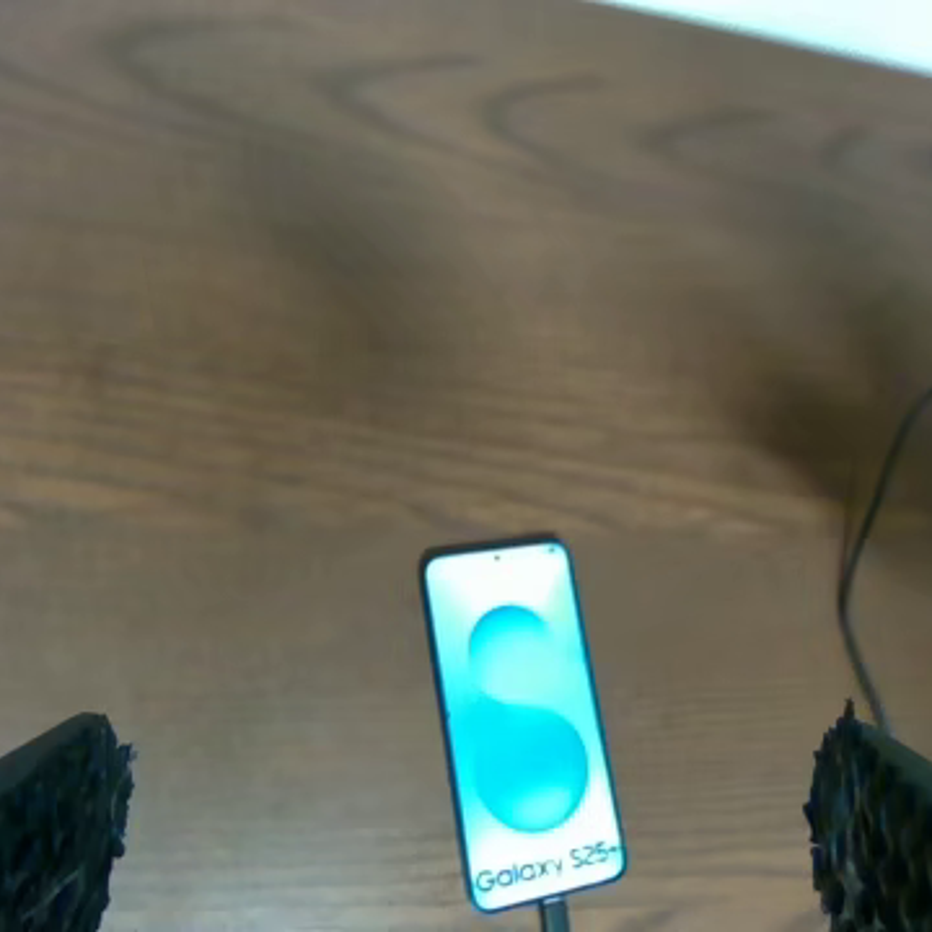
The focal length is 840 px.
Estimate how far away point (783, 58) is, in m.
0.579
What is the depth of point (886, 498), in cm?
49.7
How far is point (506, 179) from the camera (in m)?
0.478
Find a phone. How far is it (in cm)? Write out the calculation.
Position in the image: (532, 780)
Edge pixels: (446, 732), (596, 707)
Apparent size = √((596 − 446)² + (732 − 707)²) = 152 px
Real size ≈ 7.3 cm
Depth = focal length × real size / apparent size = 840 × 7.3 / 152 = 40.3 cm
